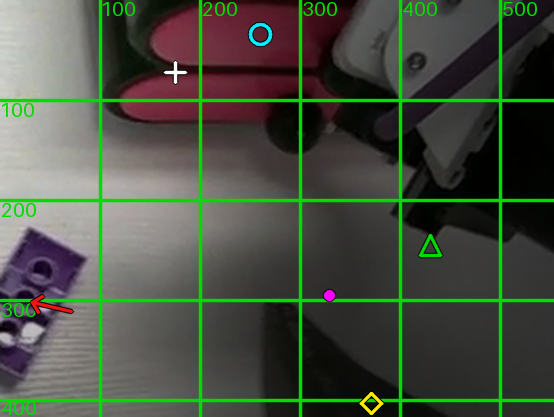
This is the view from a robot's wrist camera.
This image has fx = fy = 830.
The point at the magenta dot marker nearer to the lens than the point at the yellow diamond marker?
no
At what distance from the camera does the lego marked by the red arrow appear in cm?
approx. 36.4 cm
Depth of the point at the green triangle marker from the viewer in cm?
approx. 48.0 cm
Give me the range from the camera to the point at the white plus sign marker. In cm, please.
approx. 38.2 cm
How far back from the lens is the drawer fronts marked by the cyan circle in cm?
approx. 36.1 cm
